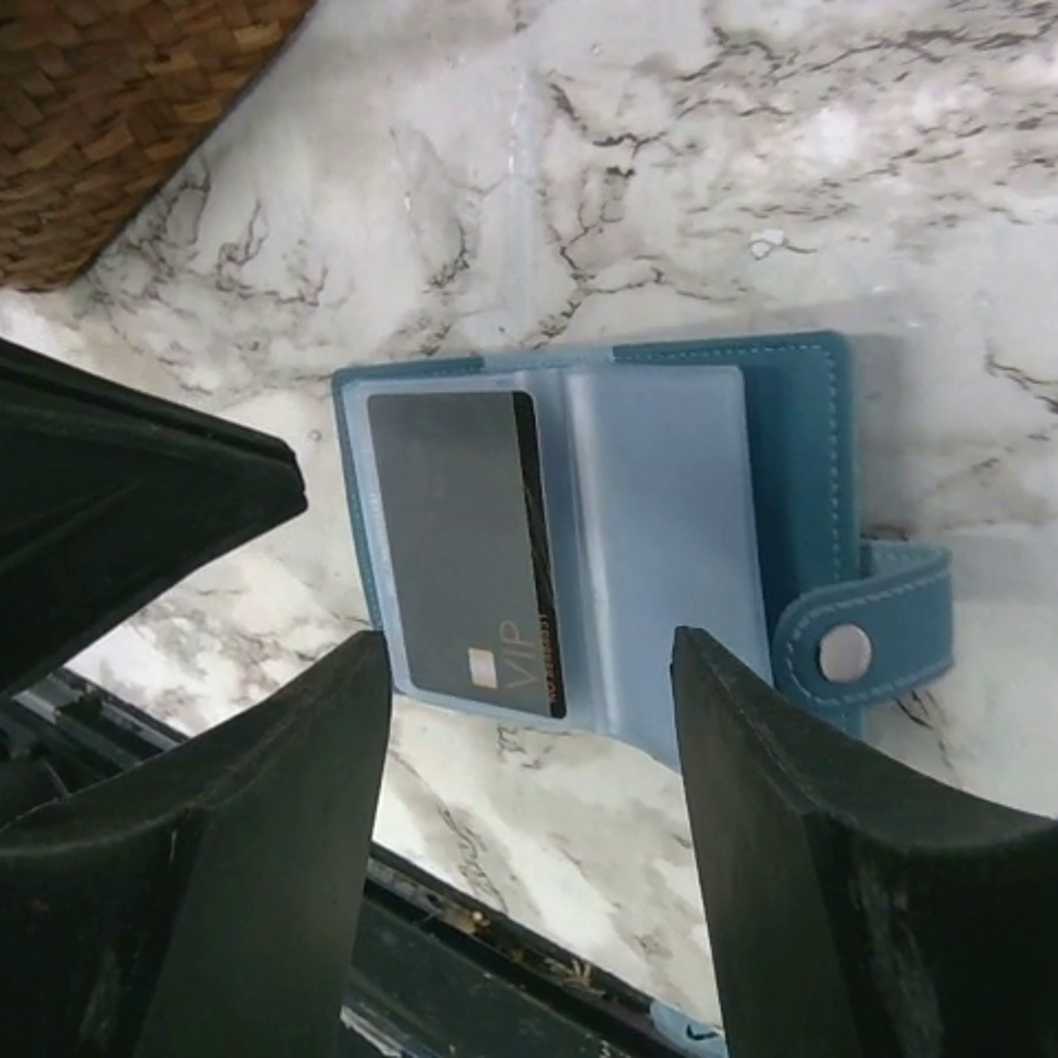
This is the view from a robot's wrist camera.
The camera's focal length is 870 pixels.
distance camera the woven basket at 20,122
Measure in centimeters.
Approx. 21.5 centimeters.
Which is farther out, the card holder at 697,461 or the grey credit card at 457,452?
The grey credit card.
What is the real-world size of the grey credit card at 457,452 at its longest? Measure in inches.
Approx. 3.3 inches.
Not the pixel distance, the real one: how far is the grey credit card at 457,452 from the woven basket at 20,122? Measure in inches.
Approx. 5.5 inches.
